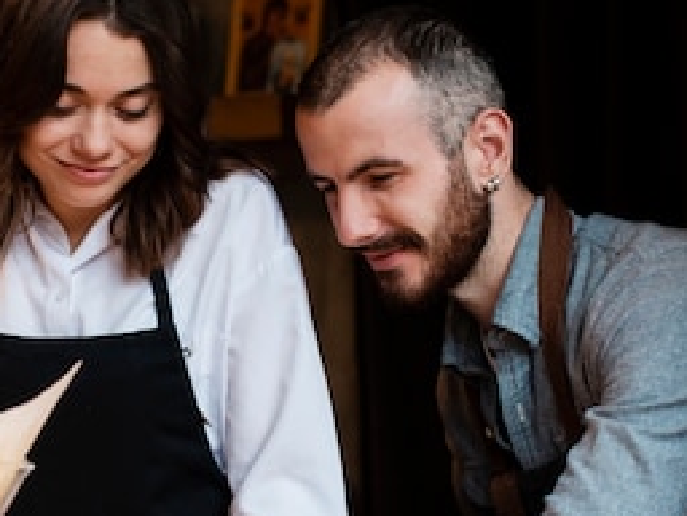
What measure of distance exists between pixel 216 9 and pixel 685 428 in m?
2.64

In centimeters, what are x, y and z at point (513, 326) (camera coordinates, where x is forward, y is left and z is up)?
(229, -19, -8)

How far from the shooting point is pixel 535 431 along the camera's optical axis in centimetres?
233

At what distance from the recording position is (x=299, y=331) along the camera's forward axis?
82.7 inches

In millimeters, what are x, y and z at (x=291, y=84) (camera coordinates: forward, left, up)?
(4276, 109, 360)

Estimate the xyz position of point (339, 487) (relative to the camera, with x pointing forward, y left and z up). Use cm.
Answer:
(210, 0, -23)

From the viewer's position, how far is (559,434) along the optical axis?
2308mm

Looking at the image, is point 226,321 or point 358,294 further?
point 358,294

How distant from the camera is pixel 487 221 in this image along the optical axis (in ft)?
7.67

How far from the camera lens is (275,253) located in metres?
2.14

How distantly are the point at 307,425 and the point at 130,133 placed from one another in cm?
35

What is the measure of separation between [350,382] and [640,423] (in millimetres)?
2362

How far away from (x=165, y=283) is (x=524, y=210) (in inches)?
18.4

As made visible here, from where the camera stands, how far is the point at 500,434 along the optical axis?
7.80 ft

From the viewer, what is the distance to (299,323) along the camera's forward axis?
211cm

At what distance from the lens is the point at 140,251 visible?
2119mm

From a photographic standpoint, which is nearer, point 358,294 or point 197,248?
point 197,248

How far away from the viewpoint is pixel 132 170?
2100 millimetres

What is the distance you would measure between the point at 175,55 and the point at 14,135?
19 centimetres

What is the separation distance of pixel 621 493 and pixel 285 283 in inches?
15.7

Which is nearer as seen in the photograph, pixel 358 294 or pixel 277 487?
pixel 277 487
